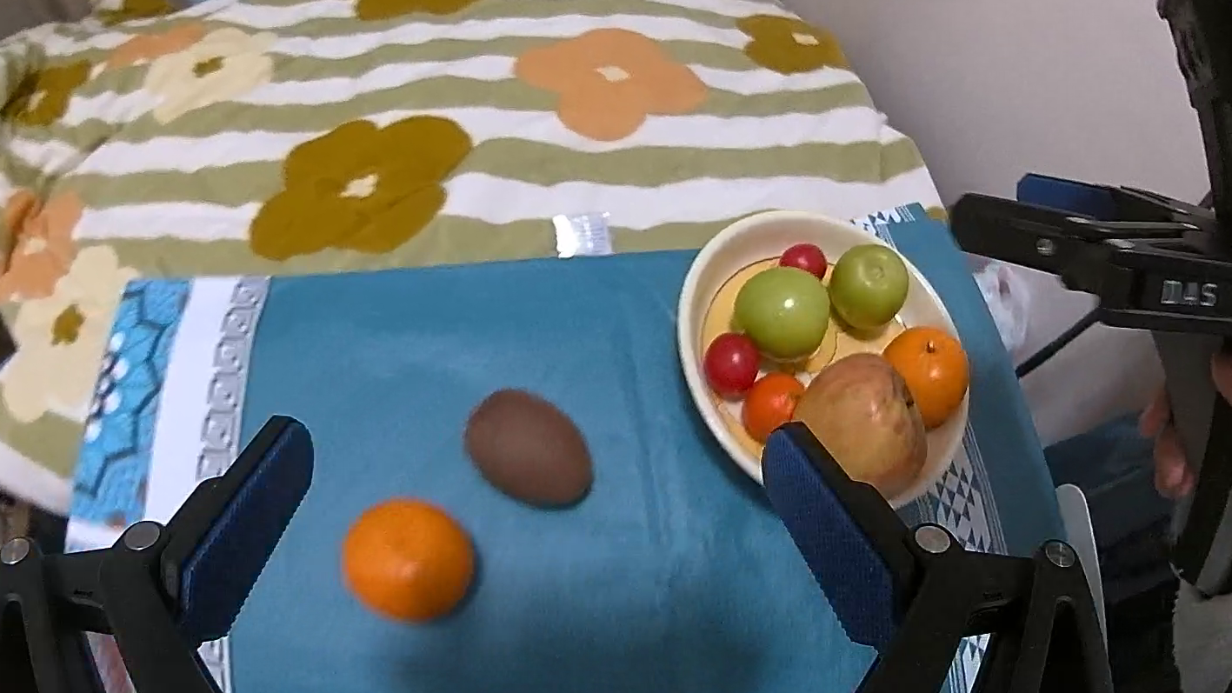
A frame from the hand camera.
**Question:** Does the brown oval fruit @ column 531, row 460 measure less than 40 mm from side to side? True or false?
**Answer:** false

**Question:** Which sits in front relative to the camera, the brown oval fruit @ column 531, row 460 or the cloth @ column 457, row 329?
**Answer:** the brown oval fruit

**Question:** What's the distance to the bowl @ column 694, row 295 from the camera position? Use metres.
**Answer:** 0.289 m

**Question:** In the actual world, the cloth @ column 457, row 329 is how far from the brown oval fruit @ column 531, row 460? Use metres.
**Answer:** 0.105 m

